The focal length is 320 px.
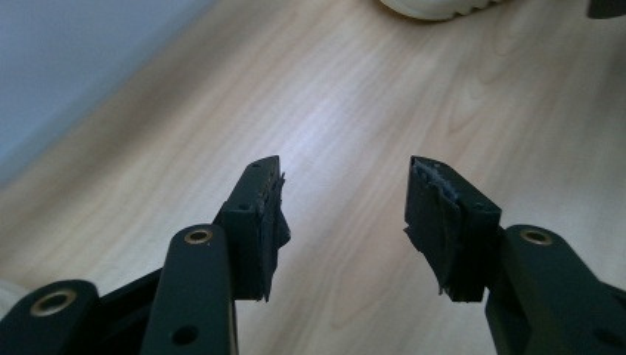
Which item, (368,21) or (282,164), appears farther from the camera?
(368,21)

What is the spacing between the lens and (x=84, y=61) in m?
0.184

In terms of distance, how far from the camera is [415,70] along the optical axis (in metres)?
0.207

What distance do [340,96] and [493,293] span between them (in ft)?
0.475

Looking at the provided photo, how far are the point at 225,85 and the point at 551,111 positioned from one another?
206 millimetres

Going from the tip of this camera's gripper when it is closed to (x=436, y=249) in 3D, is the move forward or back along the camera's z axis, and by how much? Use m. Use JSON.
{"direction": "back", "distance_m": 0.025}

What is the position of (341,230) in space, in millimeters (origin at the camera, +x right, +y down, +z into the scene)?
(15, 27, 162)

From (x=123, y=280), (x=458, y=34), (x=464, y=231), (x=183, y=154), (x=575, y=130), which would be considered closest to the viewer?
(x=464, y=231)

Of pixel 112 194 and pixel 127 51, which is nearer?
pixel 112 194

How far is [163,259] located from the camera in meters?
0.151

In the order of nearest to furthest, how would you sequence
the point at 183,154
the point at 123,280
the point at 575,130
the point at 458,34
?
the point at 123,280 < the point at 183,154 < the point at 575,130 < the point at 458,34

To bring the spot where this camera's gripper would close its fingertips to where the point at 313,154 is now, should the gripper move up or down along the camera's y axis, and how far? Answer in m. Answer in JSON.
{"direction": "up", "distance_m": 0.019}

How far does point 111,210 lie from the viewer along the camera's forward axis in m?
0.158

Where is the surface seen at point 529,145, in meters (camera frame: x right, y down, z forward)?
(0.131, -0.019, 0.191)

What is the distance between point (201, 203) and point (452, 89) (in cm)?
16.6

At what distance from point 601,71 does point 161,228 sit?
297 millimetres

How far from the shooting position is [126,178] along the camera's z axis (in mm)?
165

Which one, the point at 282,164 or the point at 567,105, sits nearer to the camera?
the point at 282,164

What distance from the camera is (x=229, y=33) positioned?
20.9cm

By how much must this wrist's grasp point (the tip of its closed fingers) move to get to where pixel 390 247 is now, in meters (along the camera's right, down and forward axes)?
(0.029, 0.029, 0.048)

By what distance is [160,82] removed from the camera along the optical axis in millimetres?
190

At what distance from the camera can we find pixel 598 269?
0.165 m

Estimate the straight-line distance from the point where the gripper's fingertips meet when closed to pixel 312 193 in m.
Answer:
0.057

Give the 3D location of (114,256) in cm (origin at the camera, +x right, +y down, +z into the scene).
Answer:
(-9.3, 3.8, 15.0)

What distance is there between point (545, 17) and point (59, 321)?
1.044ft

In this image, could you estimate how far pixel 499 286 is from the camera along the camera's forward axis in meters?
0.071

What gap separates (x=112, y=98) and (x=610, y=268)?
0.938 feet
